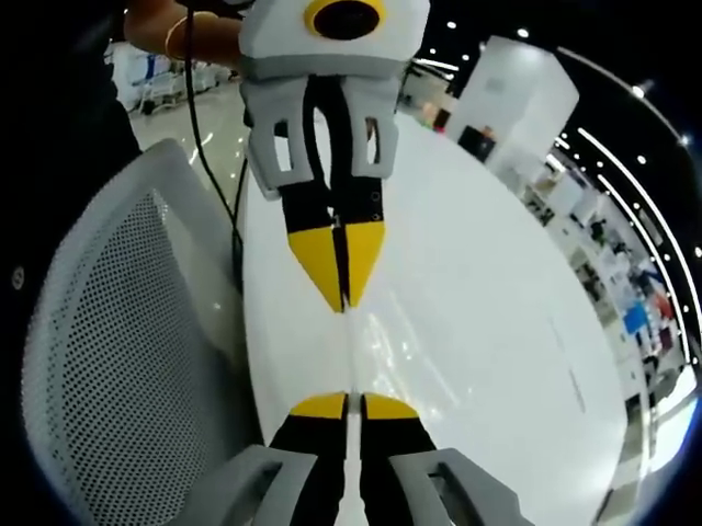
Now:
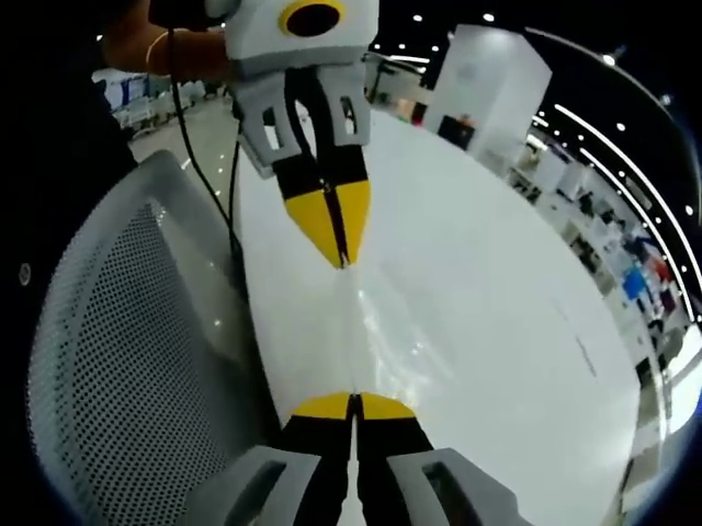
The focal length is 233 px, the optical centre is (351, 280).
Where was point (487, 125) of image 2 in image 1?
[509, 140]
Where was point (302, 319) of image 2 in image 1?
[301, 333]
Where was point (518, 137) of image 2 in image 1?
[538, 156]
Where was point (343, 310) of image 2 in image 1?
[344, 328]
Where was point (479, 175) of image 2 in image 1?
[496, 193]
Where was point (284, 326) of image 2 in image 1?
[282, 338]
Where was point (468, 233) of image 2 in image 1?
[479, 255]
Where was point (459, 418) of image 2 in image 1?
[443, 446]
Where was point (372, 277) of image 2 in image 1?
[377, 295]
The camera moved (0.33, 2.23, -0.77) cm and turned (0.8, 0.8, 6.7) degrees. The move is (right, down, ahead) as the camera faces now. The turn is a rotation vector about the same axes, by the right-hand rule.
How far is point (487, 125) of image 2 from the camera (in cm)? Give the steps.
Match in image 1: (509, 140)
Lens distortion: too large to triangulate
Depth by eye ≈ 168.7 cm
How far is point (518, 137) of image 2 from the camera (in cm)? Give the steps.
Match in image 1: (538, 156)
Lens distortion: too large to triangulate
Depth by eye ≈ 182.0 cm
